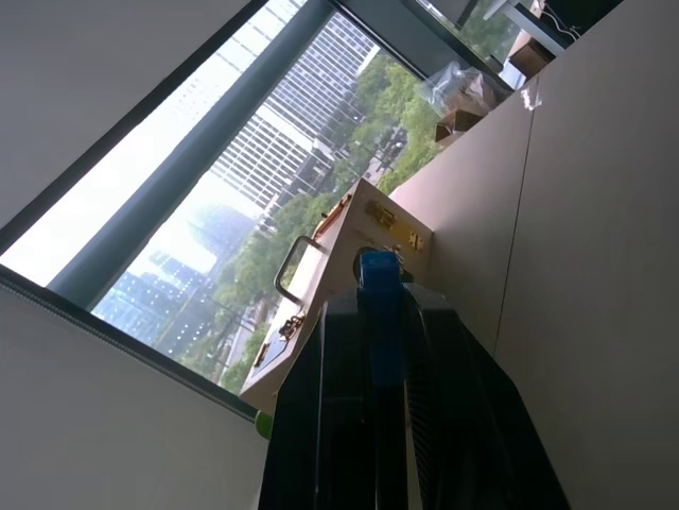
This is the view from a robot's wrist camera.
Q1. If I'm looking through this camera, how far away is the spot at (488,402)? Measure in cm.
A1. Approx. 6.4 centimetres.

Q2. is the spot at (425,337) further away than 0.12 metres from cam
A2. No.

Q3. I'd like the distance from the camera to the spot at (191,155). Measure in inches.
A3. Approx. 55.6 inches.

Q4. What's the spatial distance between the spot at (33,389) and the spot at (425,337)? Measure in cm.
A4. Approx. 109.5 centimetres.

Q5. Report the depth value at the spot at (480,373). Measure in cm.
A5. Approx. 6.8 centimetres.

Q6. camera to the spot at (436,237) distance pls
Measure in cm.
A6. Approx. 54.5 centimetres.

